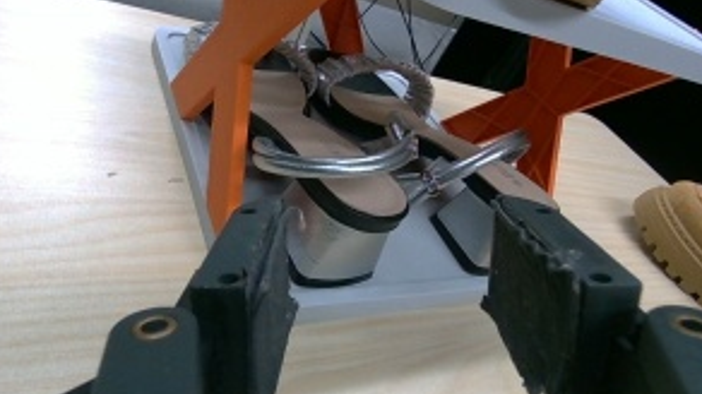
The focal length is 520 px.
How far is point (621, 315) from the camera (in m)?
0.071
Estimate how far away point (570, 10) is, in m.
0.172
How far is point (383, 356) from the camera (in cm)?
25.9
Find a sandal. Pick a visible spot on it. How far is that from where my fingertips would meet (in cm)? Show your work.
Where the fingertips would meet: pixel (392, 234), depth: about 11.4 cm
Sandal: pixel (347, 195), depth: about 23.9 cm
Ahead = object depth - fingertip depth = 23.9 - 11.4 = 12.5 cm
Right of the fingertips: about -1.0 cm
Down from the fingertips: about -1.0 cm
Straight-line distance = sqrt(ahead^2 + right^2 + down^2) = sqrt(12.5^2 + (-1.0)^2 + (-1.0)^2) = 12.6 cm
